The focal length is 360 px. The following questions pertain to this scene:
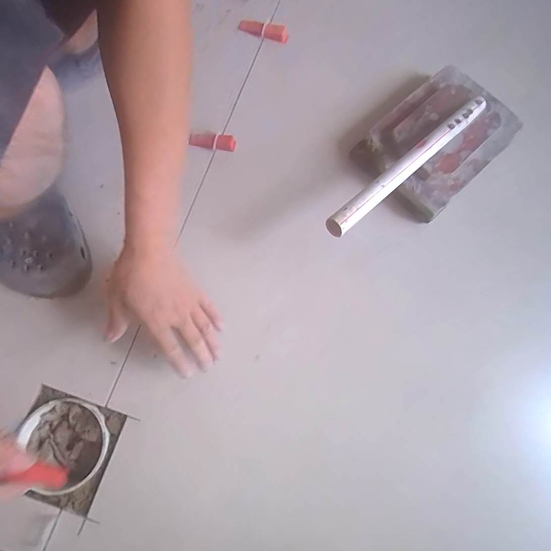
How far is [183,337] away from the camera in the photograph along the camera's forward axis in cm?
40.7

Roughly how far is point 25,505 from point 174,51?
52.5 cm

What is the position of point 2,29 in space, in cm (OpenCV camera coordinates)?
(-11.0, -10.0, 14.5)

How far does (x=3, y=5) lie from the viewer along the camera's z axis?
146 mm

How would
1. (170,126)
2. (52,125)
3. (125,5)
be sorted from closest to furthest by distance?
1. (52,125)
2. (125,5)
3. (170,126)

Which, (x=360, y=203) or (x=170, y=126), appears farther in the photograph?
(x=360, y=203)

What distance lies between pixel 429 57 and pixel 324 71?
227 mm

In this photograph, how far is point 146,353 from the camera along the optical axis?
0.475 m

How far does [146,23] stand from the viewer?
0.925 ft

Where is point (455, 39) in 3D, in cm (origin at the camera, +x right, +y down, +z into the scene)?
(33.7, -44.2, 66.8)

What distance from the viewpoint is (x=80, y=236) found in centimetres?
49.7

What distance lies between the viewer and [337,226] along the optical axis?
0.406 m

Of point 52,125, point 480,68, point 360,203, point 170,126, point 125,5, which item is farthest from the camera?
point 480,68

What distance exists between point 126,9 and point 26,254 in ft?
1.066

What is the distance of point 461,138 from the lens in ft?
1.667

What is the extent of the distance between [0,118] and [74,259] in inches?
14.00

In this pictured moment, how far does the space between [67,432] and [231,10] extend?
0.710 meters

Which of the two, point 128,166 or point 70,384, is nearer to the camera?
point 128,166

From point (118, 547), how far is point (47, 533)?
86 mm

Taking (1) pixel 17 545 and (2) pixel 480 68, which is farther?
(2) pixel 480 68

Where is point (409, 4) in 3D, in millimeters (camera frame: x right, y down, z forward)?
(295, -595, 785)

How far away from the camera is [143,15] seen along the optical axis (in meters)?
0.279

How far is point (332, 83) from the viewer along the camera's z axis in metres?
0.824
